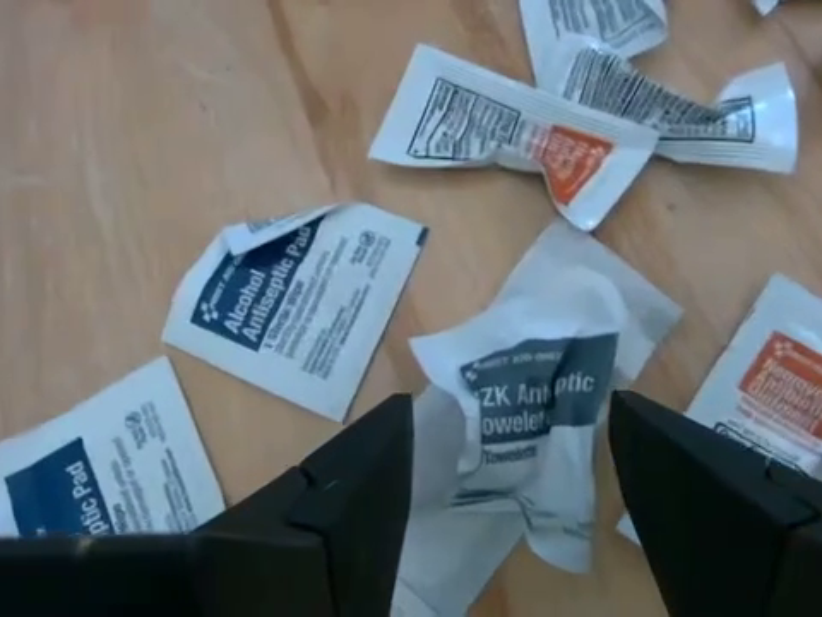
### What planar move lines the claw up with the white packet at (470, 119), no forward motion, in millimeters?
Left: 7mm, then up: 54mm

### What is the depth gap between the gripper fingertips and the white packet at (470, 119), along the approach direction only, in millimeters?
44mm

### At what distance from the camera does the small packet at (738, 134) appear, in millimeters?
120mm

### Could you tell me how far to the left or right the small packet at (738, 134) is from the fingers, in millimeters?
Right: 51mm

